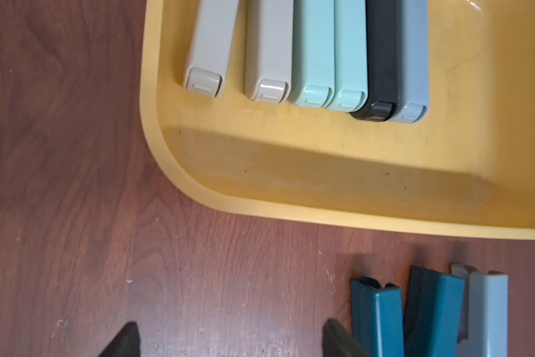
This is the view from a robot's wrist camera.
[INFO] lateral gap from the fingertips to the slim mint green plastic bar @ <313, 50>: Right: 56 mm.
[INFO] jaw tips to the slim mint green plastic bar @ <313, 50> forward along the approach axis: 157 mm.
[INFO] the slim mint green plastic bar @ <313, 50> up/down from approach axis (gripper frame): Up: 62 mm.
